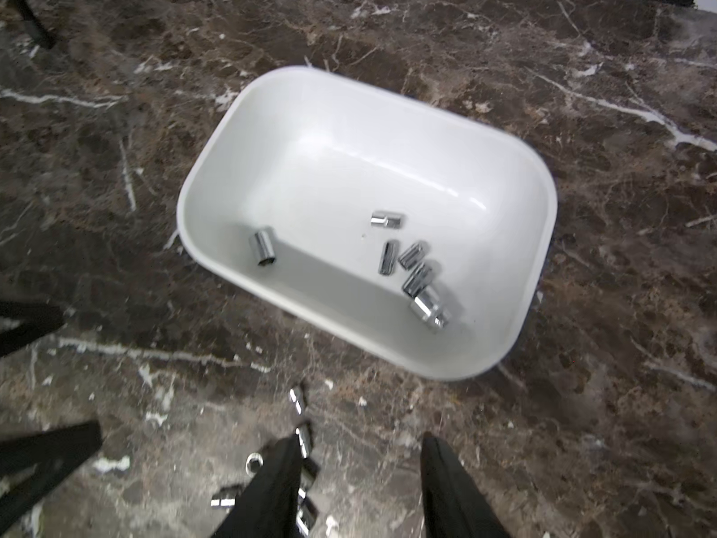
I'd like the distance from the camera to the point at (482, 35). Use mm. Roughly 321 mm
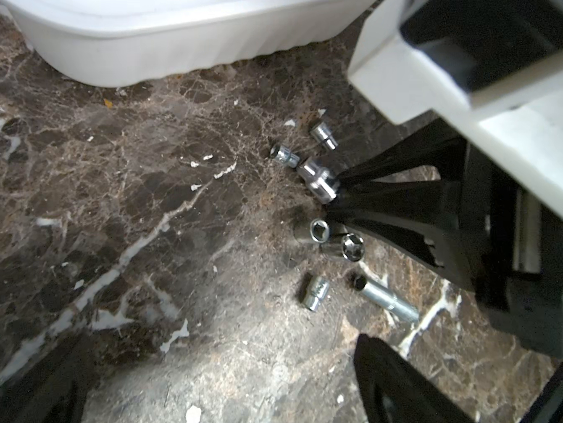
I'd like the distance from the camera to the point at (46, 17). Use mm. Roughly 78 mm
